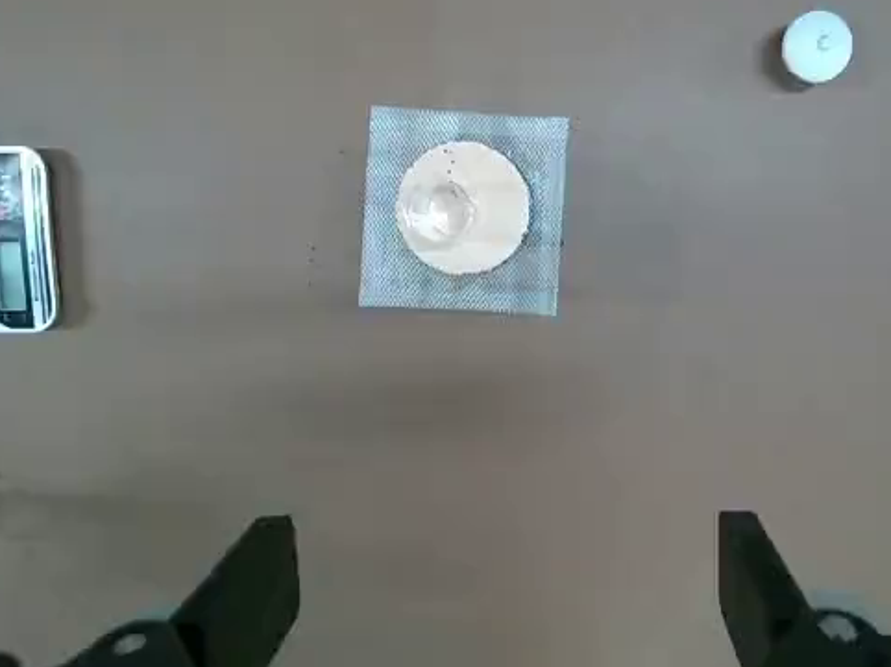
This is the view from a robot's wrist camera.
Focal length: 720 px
Input: Going sideways from the left border of the picture to the round beige disc, would the path cross the small white cap at <816, 43>'s horizontal position?
Output: no
Input: If a grasp were aimed at the exact centre of this view, on which side of the gripper would the small white cap at <816, 43> be, right or left?
Output: right
Input: Measuring in pixels up from the bottom edge of the photo, is the small white cap at <816, 43> at a greater height than the round beige disc?
Output: yes
